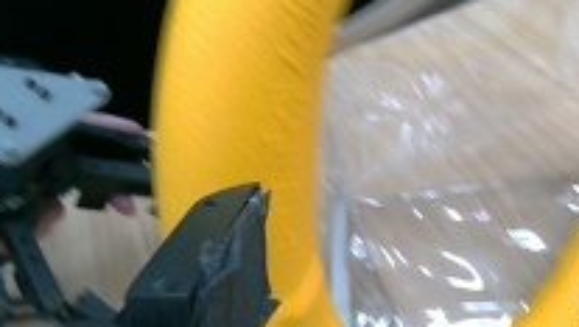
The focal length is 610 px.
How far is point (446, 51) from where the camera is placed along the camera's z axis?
20.91 inches

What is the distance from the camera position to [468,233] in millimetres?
371

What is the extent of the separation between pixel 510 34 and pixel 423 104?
0.394 ft

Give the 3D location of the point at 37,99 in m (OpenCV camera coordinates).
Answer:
(-0.113, -0.029, 0.297)

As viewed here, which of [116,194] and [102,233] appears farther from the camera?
[102,233]

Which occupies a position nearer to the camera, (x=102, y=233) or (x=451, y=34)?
(x=102, y=233)

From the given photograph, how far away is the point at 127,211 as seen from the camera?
35.9 centimetres

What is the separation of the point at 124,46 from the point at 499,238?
0.786m

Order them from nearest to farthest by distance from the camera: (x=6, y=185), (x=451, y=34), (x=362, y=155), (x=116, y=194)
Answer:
(x=6, y=185) < (x=116, y=194) < (x=362, y=155) < (x=451, y=34)

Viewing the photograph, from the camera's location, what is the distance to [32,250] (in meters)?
0.314

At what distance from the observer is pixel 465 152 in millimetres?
428

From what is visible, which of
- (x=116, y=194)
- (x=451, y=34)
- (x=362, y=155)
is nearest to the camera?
(x=116, y=194)

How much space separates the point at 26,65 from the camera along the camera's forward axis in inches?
12.04

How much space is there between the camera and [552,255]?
34.2cm

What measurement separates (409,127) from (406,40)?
12.7cm

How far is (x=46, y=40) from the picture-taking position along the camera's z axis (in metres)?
0.971

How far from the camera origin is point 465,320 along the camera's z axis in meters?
0.326

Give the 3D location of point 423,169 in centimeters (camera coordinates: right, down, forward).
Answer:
(9.7, 0.4, 42.7)

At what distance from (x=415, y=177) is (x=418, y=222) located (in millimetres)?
44

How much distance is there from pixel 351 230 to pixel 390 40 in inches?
9.33

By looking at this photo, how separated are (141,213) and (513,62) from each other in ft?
1.056

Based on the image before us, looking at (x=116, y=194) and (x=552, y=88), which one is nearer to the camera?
(x=116, y=194)

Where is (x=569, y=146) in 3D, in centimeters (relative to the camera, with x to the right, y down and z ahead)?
(19.7, -1.2, 40.7)
